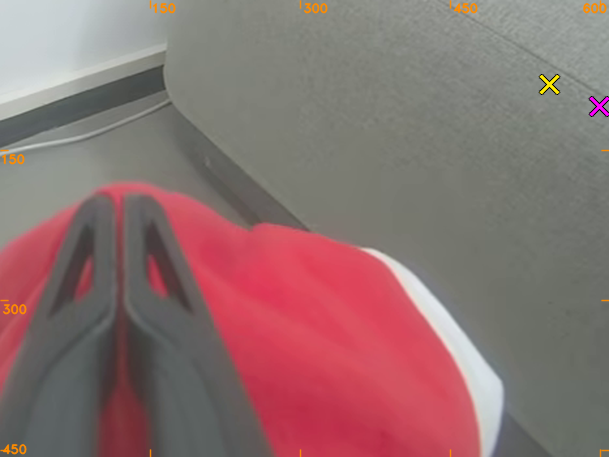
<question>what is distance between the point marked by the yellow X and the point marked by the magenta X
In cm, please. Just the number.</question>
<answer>2.9</answer>
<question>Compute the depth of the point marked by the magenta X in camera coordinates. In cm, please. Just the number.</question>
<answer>40.9</answer>
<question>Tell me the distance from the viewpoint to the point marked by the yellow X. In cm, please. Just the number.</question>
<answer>42.0</answer>
